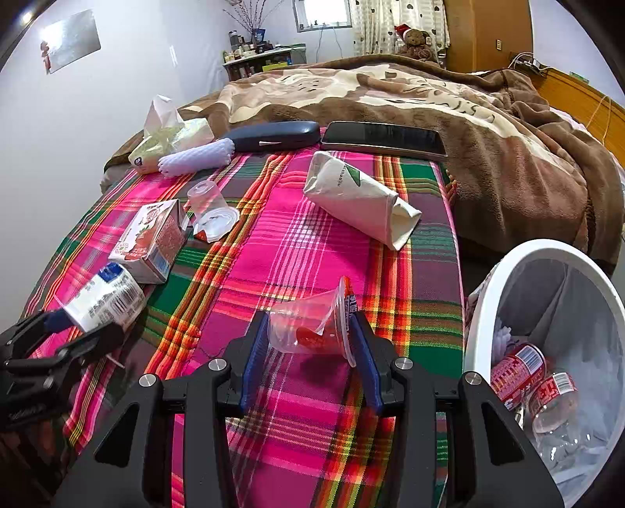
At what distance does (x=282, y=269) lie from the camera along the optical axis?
0.164 m

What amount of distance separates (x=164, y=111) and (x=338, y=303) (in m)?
0.383

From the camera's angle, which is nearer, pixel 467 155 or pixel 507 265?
pixel 507 265

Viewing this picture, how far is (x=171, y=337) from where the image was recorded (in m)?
0.140

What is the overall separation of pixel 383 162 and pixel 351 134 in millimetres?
72

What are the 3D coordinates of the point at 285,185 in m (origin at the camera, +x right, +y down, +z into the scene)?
(-0.020, -0.073, 0.229)

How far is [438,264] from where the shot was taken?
5.79 inches

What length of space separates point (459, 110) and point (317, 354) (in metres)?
0.737

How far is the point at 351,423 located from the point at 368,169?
0.224m

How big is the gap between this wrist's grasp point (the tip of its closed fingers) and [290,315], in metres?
0.018

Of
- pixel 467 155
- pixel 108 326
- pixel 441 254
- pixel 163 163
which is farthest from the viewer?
pixel 467 155

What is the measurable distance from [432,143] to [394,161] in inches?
2.73

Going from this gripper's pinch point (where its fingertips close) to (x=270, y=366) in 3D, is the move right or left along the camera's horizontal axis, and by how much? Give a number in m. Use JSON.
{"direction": "left", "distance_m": 0.021}

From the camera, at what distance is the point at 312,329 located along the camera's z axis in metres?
0.107

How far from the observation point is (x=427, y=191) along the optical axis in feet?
0.643

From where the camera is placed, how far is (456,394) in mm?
61

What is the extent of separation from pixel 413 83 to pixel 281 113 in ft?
2.321

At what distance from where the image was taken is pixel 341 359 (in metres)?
0.119

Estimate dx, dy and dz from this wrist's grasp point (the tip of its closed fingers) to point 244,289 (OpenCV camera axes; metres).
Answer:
(-0.043, -0.017, 0.029)

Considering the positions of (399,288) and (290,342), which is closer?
(290,342)

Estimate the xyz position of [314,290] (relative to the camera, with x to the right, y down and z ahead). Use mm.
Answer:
(5, 19, 149)

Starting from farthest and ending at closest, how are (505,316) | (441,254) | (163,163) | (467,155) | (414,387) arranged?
(467,155), (163,163), (505,316), (441,254), (414,387)

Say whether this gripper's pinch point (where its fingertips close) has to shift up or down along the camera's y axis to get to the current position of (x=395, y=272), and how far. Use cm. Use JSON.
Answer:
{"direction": "up", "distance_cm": 2.8}

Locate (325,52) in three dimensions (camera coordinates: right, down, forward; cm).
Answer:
(19.9, -206.8, 174.6)

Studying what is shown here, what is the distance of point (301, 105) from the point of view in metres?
0.485

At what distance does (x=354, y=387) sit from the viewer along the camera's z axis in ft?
0.354

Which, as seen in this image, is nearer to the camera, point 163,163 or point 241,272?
point 241,272
